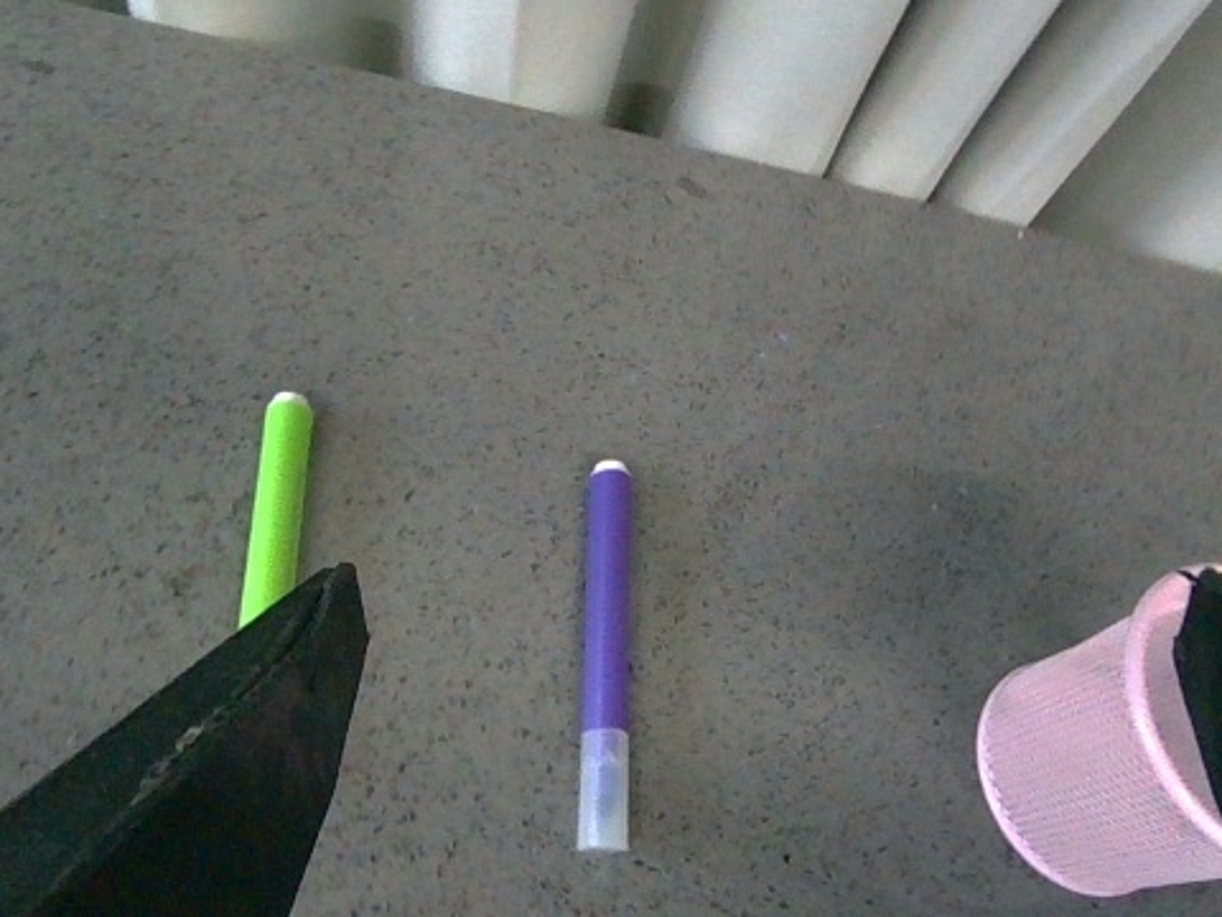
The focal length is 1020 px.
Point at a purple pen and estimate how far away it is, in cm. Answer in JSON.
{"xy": [602, 808], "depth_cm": 31.3}
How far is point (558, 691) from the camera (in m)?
0.338
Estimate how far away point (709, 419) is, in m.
0.413
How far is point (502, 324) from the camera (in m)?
0.412
